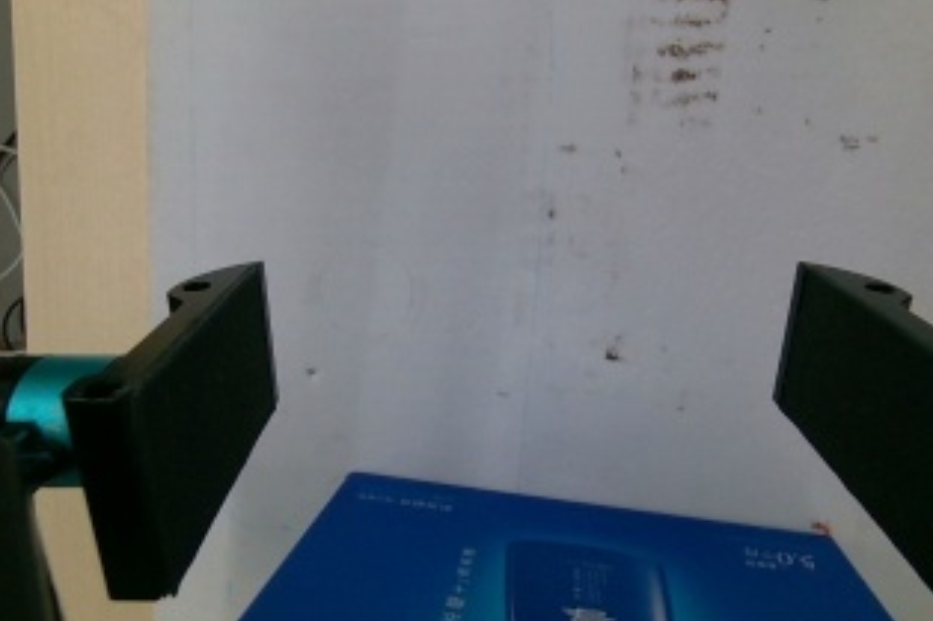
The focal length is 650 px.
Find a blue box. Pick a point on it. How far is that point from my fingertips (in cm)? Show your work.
Where the fingertips would meet: pixel (524, 328), depth ≈ 11.4 cm
Blue box: pixel (429, 560), depth ≈ 27.1 cm
Forward = object depth − fingertip depth = 27.1 − 11.4 = 15.7 cm
Right of the fingertips ≈ -2.7 cm
Down from the fingertips ≈ 10.8 cm
Straight-line distance = √(forward² + right² + down²) = √(15.7² + (-2.7)² + 10.8²) = 19.2 cm
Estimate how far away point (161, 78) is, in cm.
32.4
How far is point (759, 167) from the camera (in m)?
0.294
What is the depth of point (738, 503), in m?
0.320
